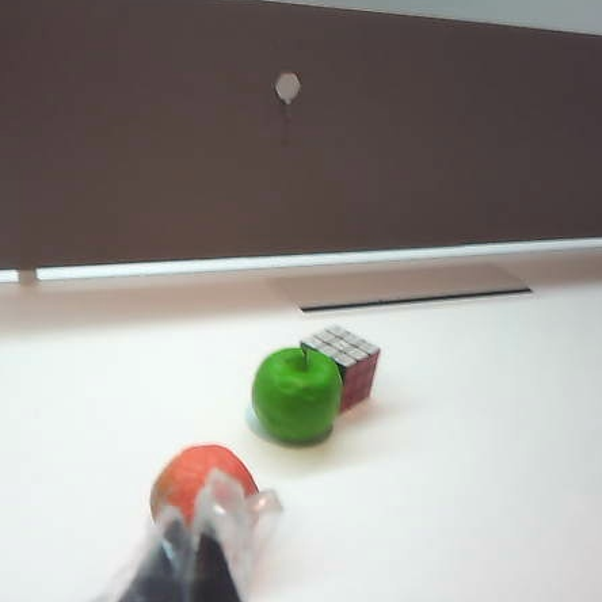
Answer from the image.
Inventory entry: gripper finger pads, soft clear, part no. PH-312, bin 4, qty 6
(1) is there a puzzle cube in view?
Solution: Yes, there's one right behind the green apple.
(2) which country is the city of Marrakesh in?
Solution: Marrakesh is in Morocco.
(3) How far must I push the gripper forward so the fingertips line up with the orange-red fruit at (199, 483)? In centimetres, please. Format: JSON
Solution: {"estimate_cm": 22.4}
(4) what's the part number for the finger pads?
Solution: PH-312
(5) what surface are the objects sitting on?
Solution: a plain white tabletop
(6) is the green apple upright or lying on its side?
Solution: upright, stem on top
